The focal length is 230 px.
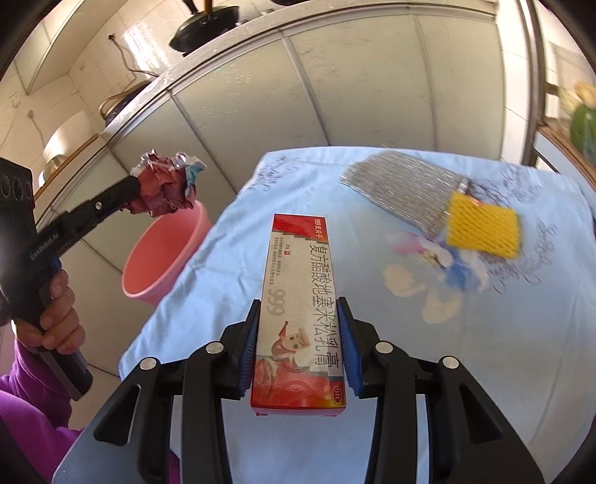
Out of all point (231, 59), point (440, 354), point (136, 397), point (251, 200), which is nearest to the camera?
point (136, 397)

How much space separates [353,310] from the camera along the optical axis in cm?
18.3

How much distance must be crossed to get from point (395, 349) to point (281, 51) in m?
0.712

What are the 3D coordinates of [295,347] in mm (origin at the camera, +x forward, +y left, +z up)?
(95, 1, -45)

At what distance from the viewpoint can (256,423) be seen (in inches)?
5.71

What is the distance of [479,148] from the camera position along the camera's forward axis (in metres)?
0.660

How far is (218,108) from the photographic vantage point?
598mm

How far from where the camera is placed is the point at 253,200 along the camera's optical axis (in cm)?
32.2

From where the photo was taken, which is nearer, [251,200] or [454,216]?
[454,216]

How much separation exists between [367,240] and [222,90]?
0.648 meters

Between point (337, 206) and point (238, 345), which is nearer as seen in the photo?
point (238, 345)

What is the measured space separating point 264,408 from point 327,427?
0.095m

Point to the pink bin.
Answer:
(163,256)

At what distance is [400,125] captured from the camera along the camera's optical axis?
0.641 m

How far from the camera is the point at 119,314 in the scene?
0.583m

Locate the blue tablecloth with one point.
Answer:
(484,353)

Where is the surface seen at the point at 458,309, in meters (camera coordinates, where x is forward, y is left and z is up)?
(0.146, -0.128, -0.051)

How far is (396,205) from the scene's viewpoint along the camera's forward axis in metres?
0.222

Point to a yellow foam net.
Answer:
(482,231)

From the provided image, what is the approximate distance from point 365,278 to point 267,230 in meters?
0.139
